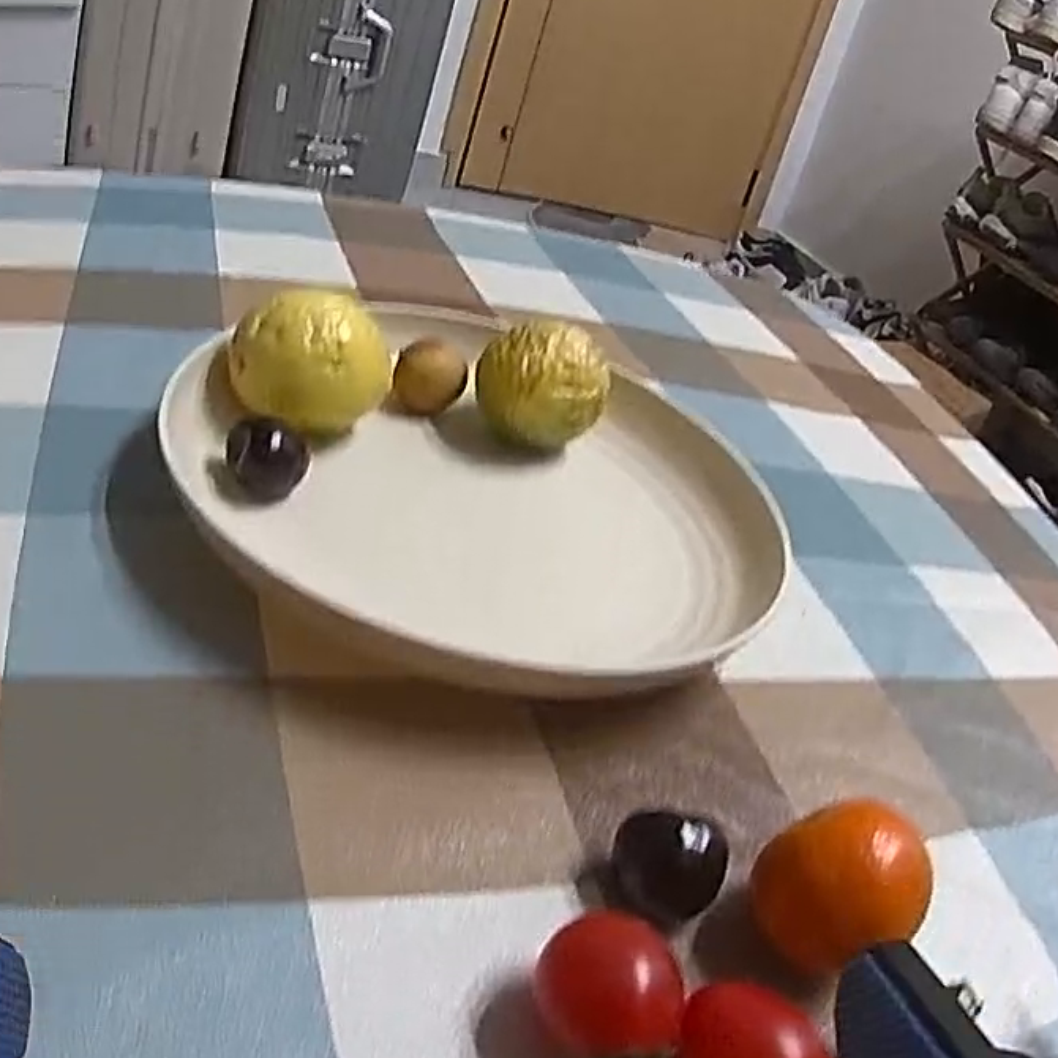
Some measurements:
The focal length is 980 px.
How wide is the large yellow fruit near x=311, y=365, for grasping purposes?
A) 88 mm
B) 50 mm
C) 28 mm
B)
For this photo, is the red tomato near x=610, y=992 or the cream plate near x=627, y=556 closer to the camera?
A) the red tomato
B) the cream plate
A)
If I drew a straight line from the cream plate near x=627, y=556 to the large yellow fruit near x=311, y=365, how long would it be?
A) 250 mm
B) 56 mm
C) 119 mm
C)
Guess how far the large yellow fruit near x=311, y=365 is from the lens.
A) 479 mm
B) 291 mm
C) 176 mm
B)
